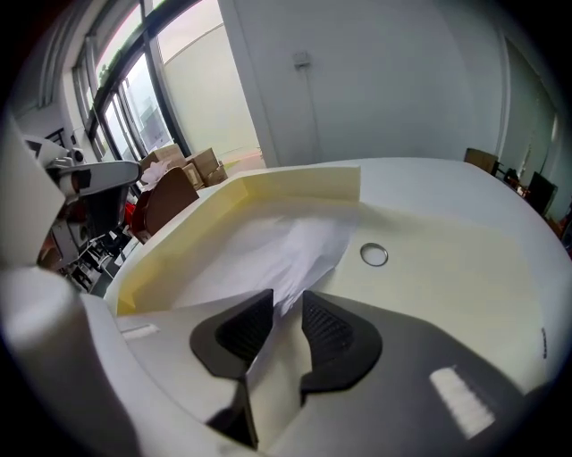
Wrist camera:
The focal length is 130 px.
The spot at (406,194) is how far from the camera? 19 centimeters.
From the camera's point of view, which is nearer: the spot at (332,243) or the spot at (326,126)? The spot at (332,243).
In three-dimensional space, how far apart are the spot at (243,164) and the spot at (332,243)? 141 centimeters.
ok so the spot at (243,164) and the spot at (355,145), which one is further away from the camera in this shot The spot at (243,164).
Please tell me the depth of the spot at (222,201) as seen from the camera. 20 centimeters.
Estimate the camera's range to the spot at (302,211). 19 centimeters.
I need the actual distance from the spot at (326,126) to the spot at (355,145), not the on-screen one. 22 centimeters.
